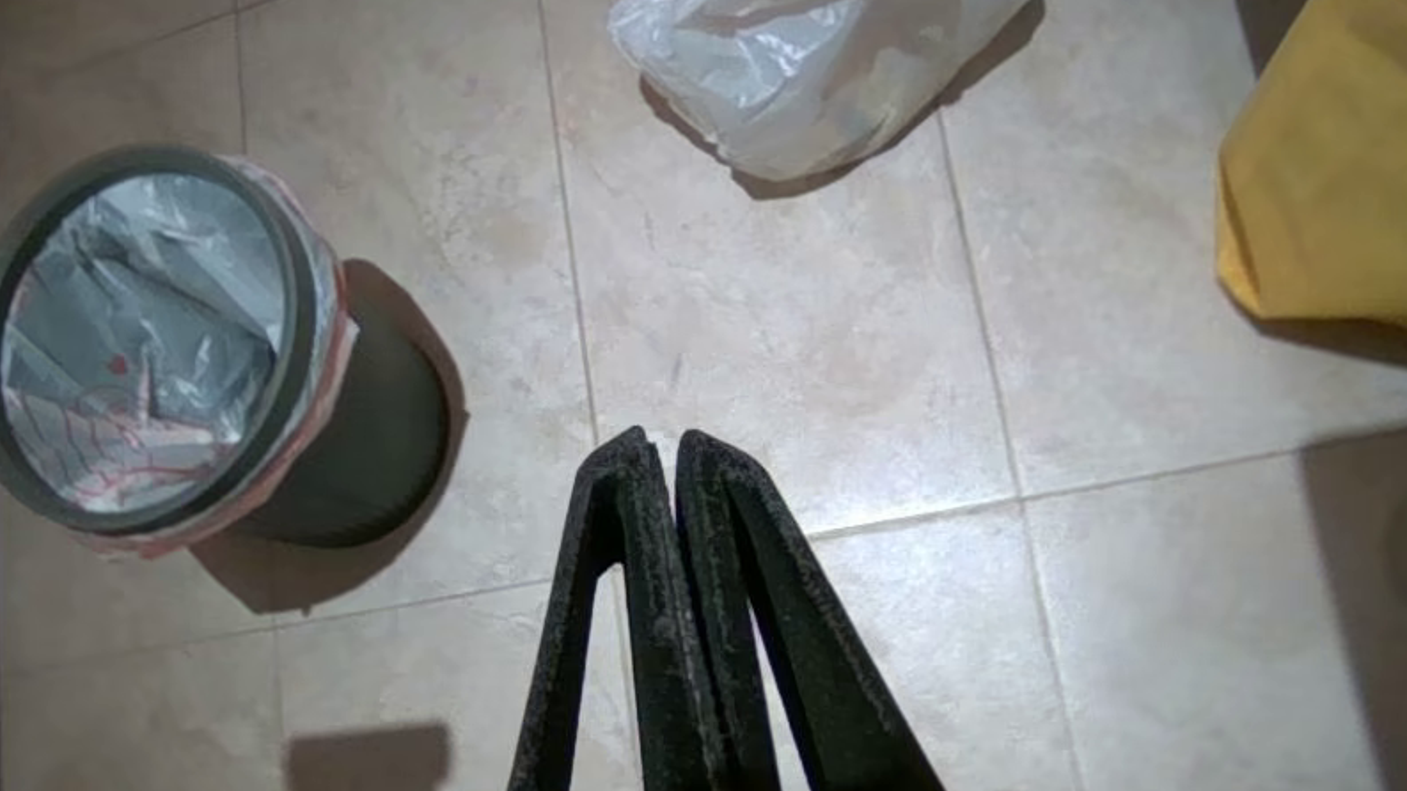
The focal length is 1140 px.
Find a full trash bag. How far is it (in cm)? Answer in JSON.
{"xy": [818, 13], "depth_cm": 72.0}
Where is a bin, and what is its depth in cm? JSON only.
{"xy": [364, 438], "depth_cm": 83.0}
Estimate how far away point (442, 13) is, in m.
1.043
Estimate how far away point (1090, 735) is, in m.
0.756
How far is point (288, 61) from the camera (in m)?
1.094
